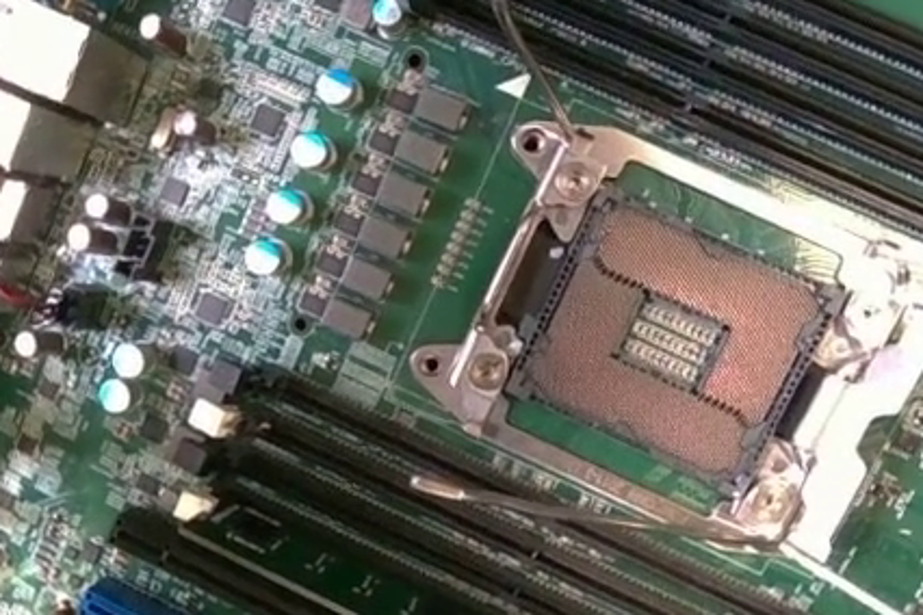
Operator: Any idea how wide the bare processor socket is? Measure in centimetres.
Robot: Just about 8.7 cm.
